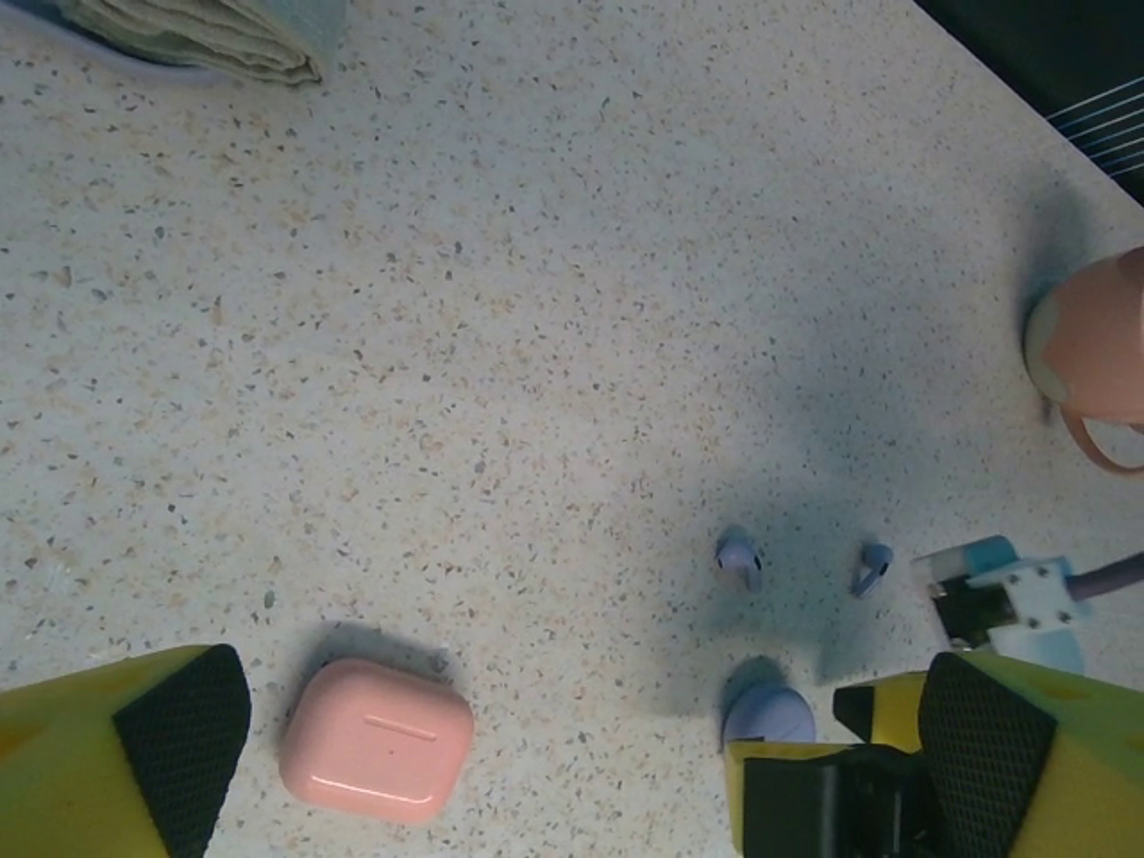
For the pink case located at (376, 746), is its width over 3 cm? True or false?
true
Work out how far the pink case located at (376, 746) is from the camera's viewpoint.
~218 mm
